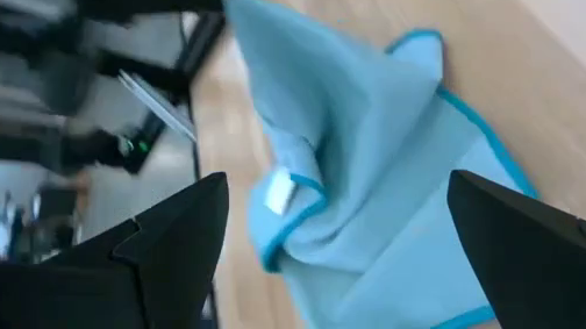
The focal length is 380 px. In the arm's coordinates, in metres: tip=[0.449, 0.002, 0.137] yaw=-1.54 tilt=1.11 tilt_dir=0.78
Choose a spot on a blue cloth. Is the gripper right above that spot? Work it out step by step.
Blue cloth: at (370, 178)
Where the gripper would land: (548, 217)
Gap right in the image ~ -0.097 m
Gap up in the image ~ 0.033 m
Image right, in the arm's axes = (cos(yaw), sin(yaw)) = (cos(-1.54), sin(-1.54)) = (0.031, -1.000)
Image up, in the arm's axes = (-sin(yaw), cos(yaw)) = (1.000, 0.031)
Move = gap right * image right + gap up * image up = -0.097 * (0.031, -1.000) + 0.033 * (1.000, 0.031) = (0.030, 0.098) m
New position = tip + move = (0.449, 0.002) + (0.030, 0.098) = (0.479, 0.100) m
Length of the move = sqrt(0.030**2 + 0.098**2) = 0.102 m
Lined up (within 0.02 m)? 0.102 >= 0.02, so no
